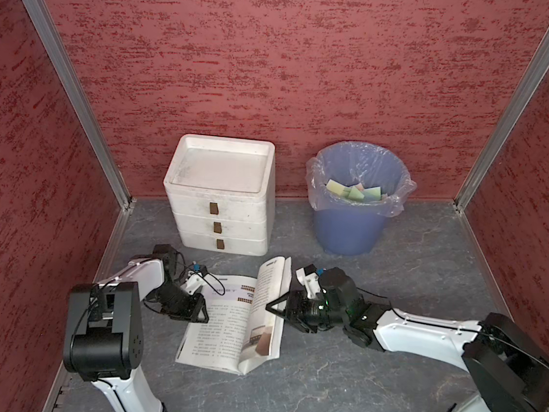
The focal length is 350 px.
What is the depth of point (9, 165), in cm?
73.8
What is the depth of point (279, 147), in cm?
110.0
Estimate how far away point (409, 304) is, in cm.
98.8
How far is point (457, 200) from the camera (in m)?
1.257
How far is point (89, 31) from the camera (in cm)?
84.4
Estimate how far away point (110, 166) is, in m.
1.130
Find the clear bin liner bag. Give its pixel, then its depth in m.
(343, 163), 1.006 m
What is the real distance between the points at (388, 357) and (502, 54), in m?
0.813
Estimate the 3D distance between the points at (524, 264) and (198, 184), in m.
0.906
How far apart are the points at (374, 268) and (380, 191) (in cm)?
23.2
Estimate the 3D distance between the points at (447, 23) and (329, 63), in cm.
28.1
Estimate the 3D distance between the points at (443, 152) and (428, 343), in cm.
76.7
